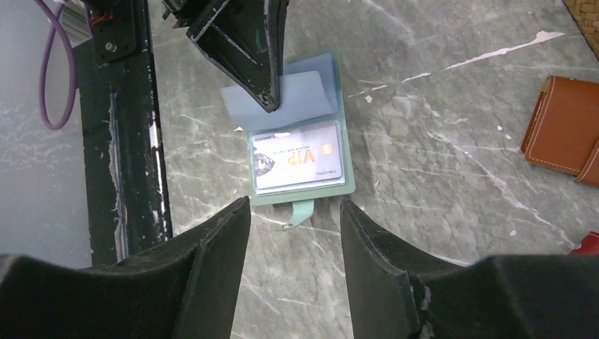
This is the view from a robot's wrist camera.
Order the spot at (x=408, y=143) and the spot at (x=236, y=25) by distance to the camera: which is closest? spot at (x=236, y=25)
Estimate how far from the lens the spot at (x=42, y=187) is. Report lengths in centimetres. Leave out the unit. 42.9
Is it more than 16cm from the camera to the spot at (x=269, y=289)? yes
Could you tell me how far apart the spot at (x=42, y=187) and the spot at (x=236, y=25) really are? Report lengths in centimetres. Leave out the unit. 40.1
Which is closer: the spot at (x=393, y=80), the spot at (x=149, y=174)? spot at (x=393, y=80)
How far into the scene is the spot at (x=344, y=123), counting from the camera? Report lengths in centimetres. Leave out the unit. 29.1
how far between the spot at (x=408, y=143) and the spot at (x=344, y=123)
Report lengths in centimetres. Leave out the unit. 6.6
